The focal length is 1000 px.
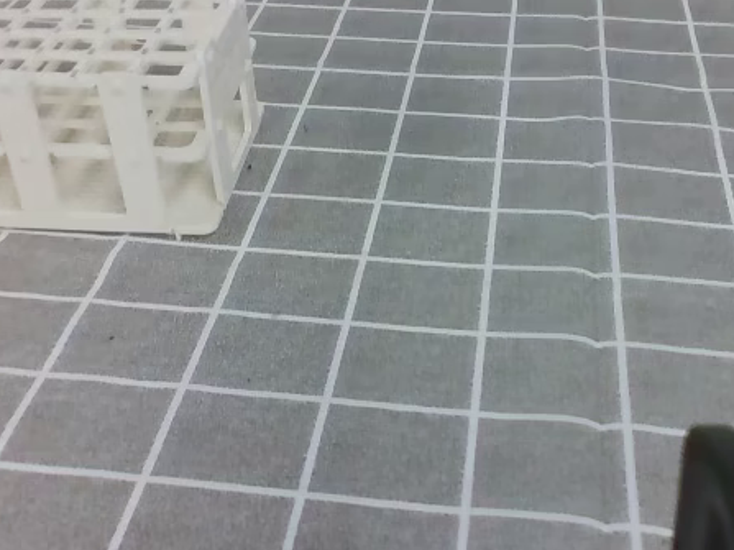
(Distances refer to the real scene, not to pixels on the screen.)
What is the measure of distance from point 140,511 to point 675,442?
0.512ft

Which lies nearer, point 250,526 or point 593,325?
point 250,526

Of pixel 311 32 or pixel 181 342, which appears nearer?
pixel 181 342

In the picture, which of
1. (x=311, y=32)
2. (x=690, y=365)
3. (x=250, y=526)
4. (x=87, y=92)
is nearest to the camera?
(x=250, y=526)

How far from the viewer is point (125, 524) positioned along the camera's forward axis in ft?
0.905

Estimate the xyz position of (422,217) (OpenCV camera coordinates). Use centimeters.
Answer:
(2.2, -2.3, 39.0)

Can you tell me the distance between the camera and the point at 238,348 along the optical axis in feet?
1.088

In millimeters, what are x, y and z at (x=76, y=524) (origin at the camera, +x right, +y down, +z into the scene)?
(-80, 69, 276)

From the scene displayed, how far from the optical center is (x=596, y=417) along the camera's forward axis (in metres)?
0.304

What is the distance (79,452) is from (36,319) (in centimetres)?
6.8

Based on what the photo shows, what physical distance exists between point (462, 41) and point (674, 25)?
0.113 m

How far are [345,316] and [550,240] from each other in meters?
0.088

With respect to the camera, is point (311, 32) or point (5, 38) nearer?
point (5, 38)

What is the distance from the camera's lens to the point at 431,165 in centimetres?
42.0

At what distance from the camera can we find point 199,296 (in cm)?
35.4

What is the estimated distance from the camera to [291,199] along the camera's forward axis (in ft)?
1.317

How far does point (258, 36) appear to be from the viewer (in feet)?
1.708

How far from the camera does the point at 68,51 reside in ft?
1.200

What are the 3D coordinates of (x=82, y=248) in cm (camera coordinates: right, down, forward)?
(-10.7, -1.0, 37.7)

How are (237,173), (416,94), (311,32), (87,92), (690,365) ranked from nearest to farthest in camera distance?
(690,365) < (87,92) < (237,173) < (416,94) < (311,32)

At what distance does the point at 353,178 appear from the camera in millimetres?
413

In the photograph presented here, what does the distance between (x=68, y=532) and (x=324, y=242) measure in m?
0.148

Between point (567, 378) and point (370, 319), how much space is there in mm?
70
